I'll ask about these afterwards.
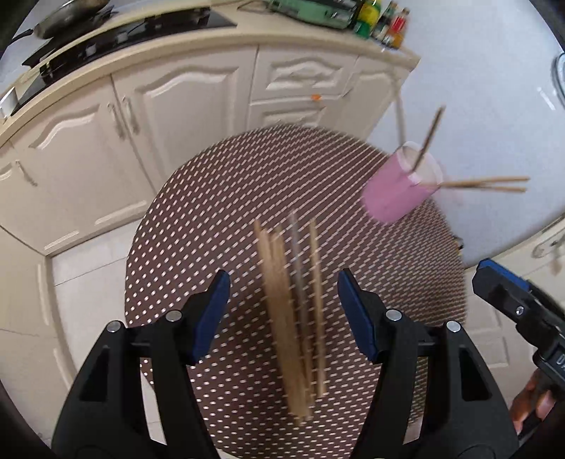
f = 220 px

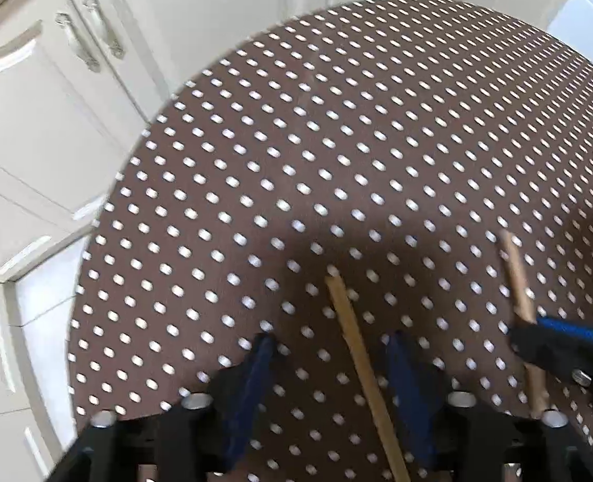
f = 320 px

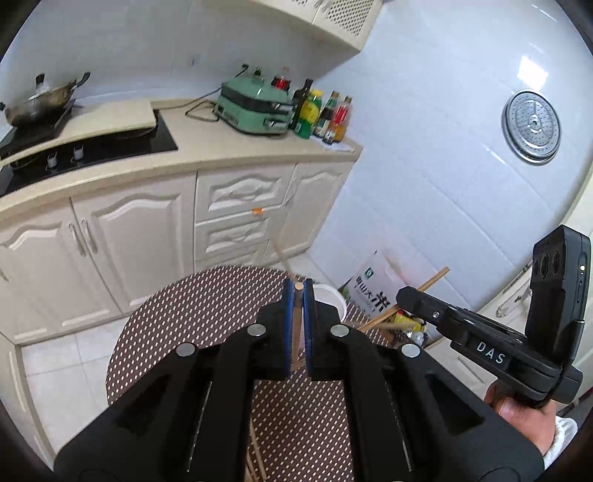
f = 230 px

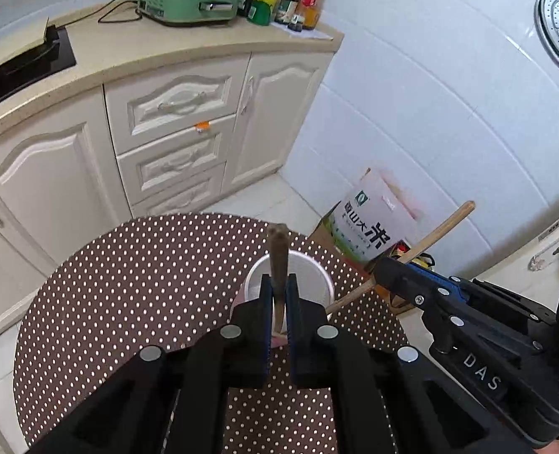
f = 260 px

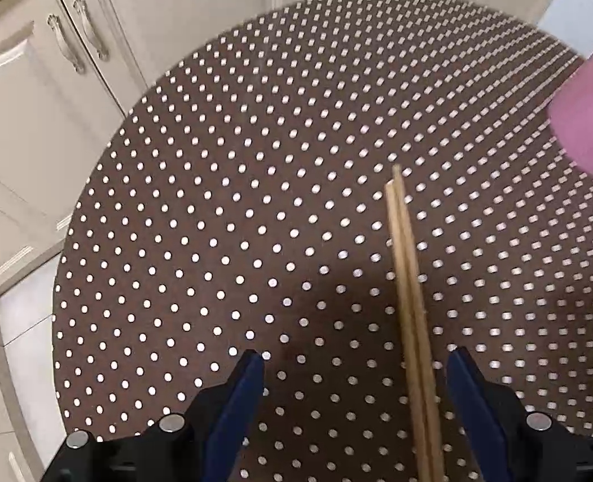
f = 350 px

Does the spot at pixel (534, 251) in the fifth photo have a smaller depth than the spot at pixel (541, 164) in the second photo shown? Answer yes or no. no
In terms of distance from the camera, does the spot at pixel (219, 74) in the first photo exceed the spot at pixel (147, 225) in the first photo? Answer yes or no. yes
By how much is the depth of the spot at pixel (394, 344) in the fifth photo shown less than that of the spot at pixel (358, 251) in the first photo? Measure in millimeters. 130 mm
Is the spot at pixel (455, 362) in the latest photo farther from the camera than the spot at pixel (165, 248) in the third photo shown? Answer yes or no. no
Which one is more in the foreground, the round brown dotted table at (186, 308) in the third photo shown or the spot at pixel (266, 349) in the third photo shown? the spot at pixel (266, 349) in the third photo shown
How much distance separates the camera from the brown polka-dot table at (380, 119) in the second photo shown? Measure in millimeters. 133 mm
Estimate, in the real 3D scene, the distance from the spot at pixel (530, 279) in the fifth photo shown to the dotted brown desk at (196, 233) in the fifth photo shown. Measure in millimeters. 181 mm
